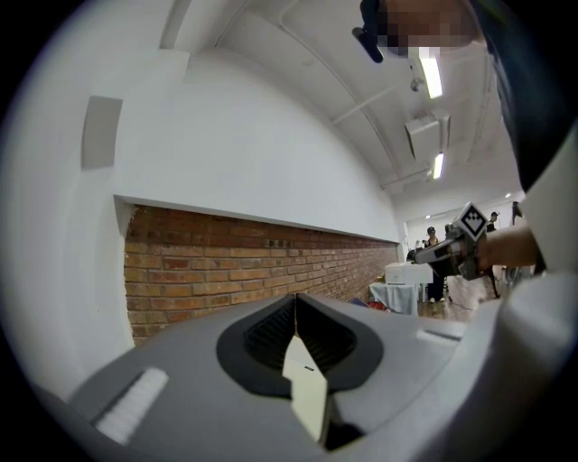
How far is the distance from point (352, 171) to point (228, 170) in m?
1.613

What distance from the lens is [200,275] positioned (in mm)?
527

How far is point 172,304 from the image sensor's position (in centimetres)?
41.9

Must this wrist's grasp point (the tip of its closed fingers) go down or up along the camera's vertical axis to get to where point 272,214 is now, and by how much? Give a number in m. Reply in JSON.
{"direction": "up", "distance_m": 0.128}

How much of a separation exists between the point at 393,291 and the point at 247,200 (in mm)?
1901

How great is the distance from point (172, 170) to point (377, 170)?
3756 mm

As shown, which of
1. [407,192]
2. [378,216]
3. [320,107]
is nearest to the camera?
[320,107]

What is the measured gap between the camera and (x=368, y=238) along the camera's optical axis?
75.27 inches

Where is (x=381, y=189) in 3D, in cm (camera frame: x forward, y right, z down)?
(287.1, 220.3, -95.6)

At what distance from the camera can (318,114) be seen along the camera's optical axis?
1387 millimetres

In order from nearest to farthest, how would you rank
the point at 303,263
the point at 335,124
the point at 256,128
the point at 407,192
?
the point at 256,128, the point at 303,263, the point at 335,124, the point at 407,192

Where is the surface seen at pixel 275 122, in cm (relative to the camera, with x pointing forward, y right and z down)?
(82.0, -11.5, -76.9)

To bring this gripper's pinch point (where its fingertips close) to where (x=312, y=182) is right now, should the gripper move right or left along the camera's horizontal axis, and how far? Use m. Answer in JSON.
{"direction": "right", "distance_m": 0.145}

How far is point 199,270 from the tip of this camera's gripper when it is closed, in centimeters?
61.2

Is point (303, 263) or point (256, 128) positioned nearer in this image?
point (256, 128)

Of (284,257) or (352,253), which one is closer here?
(284,257)

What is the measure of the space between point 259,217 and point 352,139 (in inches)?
94.44

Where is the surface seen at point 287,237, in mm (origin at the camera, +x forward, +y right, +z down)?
(906, -22, 58)

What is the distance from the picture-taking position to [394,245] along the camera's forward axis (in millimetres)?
3398

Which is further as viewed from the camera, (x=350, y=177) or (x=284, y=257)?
(x=350, y=177)

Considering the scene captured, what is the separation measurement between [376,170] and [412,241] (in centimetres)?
291.4

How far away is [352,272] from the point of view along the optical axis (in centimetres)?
140.9

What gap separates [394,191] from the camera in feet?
11.925

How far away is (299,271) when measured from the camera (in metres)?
0.912

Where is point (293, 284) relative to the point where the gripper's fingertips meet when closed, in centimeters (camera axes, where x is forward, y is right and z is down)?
(74.4, 0.6, 31.4)

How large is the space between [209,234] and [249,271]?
279 mm

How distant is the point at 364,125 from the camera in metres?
1.702
